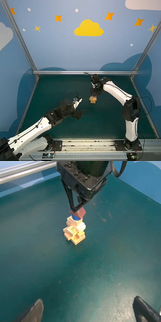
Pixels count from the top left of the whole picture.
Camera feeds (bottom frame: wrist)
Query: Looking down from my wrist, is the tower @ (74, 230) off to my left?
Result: yep
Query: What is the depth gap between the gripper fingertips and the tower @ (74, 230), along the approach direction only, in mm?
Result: 222 millimetres
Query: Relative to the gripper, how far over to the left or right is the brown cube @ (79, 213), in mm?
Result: left: 19 millimetres
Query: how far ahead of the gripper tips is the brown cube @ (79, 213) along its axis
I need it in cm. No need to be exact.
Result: 20 centimetres
